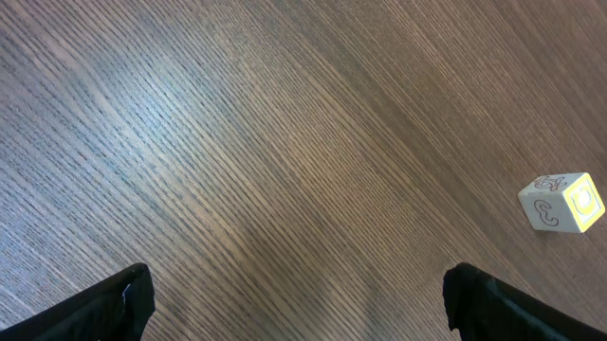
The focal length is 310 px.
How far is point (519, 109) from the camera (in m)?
0.24
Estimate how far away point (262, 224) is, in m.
0.16
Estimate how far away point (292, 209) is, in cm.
17.0
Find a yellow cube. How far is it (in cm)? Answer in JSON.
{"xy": [561, 202], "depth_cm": 19.5}
